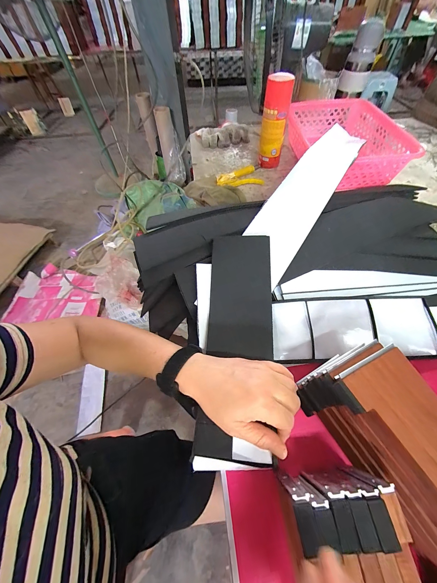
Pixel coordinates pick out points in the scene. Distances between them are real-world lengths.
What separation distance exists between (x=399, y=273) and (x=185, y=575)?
3.429ft

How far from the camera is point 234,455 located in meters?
0.249

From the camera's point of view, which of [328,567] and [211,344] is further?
[211,344]

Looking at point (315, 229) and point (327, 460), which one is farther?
point (315, 229)

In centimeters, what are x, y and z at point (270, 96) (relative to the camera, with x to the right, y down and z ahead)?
(12.4, -46.7, 52.6)

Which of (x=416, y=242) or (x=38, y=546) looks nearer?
(x=38, y=546)

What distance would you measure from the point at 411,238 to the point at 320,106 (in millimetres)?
583

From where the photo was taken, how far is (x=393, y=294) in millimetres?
361

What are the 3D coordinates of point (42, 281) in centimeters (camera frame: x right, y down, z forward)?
(-109.6, -6.3, 136.1)

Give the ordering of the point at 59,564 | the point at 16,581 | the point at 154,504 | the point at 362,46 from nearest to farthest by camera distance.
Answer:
the point at 16,581 < the point at 59,564 < the point at 154,504 < the point at 362,46

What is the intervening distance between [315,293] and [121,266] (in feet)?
2.896

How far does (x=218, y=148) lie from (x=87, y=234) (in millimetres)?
1326

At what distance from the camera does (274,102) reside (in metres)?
0.540

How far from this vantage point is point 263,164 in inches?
25.26

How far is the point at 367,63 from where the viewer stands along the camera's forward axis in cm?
69.3

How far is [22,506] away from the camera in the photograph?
196mm

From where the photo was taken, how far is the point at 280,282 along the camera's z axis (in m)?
0.368

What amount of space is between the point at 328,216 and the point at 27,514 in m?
0.553

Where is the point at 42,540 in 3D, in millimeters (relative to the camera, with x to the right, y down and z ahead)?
(-159, 225, 198)

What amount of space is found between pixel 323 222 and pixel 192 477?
0.519m

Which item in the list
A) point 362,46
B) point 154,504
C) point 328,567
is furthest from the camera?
point 362,46

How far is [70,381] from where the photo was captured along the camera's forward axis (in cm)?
102.5

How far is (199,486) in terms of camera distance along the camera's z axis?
1.294ft
